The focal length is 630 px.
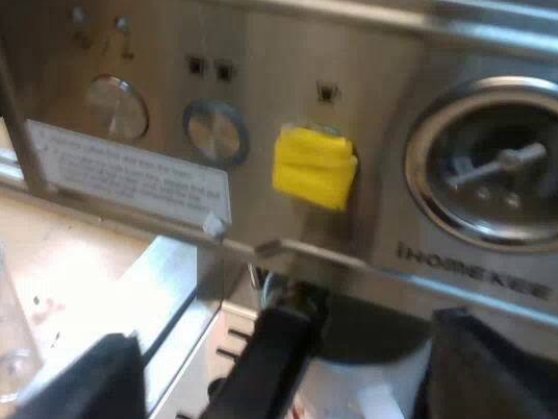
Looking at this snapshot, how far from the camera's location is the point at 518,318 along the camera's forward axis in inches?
7.01

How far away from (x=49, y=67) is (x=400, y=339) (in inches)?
6.81

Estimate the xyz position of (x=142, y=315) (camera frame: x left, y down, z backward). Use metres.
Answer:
(0.089, 0.069, -0.411)

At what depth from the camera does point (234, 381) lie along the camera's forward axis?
202 mm

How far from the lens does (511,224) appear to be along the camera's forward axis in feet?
0.527

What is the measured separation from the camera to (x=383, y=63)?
0.474ft

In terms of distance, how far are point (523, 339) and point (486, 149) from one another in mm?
63

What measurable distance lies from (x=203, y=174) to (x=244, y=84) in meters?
0.037

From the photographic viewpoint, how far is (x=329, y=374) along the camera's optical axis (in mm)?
262

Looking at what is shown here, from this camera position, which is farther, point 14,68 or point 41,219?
point 41,219

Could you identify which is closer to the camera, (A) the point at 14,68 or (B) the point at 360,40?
(B) the point at 360,40

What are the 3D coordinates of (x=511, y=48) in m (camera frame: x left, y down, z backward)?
(-0.047, -0.033, -0.132)

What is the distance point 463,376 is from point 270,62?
87 millimetres

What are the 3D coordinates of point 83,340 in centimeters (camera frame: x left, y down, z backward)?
(12.2, 8.2, -39.6)

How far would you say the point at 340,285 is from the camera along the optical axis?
198 millimetres

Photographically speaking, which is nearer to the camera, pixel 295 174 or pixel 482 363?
pixel 482 363

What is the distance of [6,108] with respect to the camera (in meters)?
0.205

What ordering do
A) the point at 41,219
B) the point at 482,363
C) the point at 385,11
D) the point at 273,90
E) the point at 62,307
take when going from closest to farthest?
the point at 482,363, the point at 385,11, the point at 273,90, the point at 62,307, the point at 41,219

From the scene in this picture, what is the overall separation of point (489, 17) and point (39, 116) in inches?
5.41

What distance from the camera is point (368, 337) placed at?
0.881ft

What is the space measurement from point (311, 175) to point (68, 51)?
75mm

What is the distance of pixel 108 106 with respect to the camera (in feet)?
0.607

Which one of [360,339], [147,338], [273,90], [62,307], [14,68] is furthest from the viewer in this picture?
[62,307]
